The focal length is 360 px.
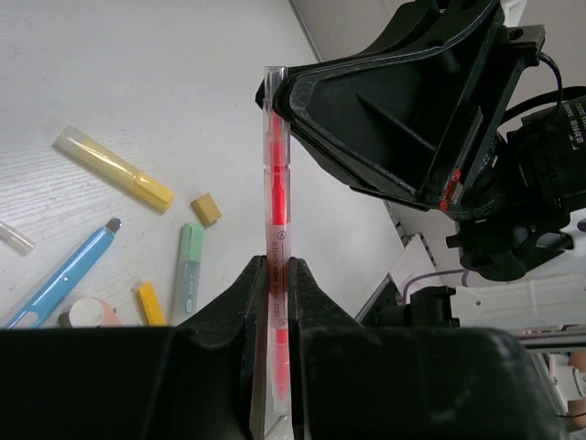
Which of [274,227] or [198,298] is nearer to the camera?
[274,227]

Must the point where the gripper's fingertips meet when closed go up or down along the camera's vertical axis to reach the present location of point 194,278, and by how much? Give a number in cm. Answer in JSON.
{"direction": "down", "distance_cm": 4.0}

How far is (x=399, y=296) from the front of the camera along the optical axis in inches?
27.27

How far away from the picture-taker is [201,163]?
44.0 cm

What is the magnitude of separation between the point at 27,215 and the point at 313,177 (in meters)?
0.406

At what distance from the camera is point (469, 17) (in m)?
0.158

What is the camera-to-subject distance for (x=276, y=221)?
132mm

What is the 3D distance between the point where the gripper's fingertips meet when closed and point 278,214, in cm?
2.7

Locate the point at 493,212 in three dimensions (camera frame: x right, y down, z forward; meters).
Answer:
(0.137, -0.009, 0.247)

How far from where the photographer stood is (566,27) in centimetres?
56.9

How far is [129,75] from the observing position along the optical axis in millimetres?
401

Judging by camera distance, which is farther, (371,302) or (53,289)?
(371,302)

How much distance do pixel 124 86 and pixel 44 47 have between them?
7.5cm

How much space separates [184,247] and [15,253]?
0.478ft

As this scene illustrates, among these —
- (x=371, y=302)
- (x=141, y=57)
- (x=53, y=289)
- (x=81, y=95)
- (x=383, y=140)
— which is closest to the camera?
(x=383, y=140)

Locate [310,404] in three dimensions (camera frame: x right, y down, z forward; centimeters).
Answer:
(0.1, 1.6, 3.1)

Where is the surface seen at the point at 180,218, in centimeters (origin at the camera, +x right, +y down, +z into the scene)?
(-12.8, -0.7, 39.9)

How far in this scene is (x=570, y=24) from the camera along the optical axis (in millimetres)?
565

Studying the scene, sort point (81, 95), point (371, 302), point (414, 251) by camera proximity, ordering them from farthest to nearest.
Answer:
point (414, 251), point (371, 302), point (81, 95)

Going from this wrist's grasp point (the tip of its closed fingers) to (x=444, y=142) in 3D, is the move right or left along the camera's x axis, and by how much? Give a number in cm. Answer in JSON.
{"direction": "right", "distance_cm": 7.4}

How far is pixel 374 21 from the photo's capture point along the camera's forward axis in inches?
28.22

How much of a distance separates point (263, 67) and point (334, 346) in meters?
0.621

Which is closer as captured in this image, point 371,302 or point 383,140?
point 383,140

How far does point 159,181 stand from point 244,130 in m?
0.167

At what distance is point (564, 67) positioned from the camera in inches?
23.11

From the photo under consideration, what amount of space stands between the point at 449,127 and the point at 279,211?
0.091 meters

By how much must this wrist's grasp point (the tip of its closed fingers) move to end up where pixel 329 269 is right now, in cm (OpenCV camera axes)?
(5.9, 5.3, 41.7)
